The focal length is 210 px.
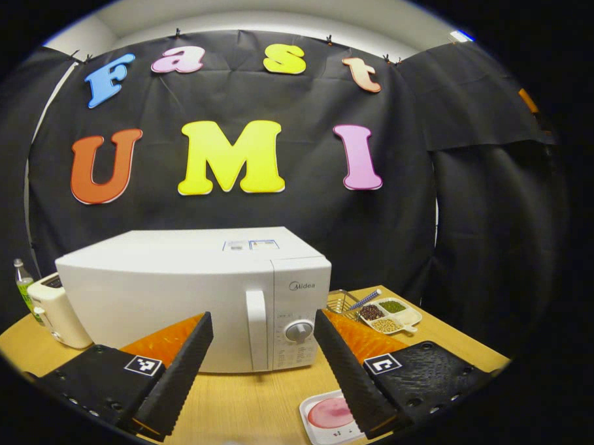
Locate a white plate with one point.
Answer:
[323,437]

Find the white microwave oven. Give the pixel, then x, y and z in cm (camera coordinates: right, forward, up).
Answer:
(197,295), at (-10.9, 20.0, -9.4)

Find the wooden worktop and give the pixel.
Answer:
(256, 406)

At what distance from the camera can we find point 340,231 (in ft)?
2.398

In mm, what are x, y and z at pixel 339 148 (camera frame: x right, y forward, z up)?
(162, 712, 305)

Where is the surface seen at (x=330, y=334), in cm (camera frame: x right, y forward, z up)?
(2.3, 10.8, -7.6)

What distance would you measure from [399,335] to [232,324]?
1.223ft

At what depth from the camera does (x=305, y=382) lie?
0.247m

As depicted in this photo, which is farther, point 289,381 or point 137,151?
point 137,151

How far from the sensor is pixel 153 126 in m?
0.506

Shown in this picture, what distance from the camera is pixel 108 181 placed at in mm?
450

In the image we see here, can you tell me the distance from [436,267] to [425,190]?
14.48 inches

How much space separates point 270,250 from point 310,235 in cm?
42.4

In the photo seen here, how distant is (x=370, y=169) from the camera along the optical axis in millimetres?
748

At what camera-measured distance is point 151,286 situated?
0.183m

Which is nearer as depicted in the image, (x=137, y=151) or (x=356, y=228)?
(x=137, y=151)

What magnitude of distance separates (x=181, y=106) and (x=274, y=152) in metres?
0.386

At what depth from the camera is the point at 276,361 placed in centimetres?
25.0

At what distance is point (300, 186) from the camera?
0.686 metres

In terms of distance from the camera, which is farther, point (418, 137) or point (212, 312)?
point (418, 137)
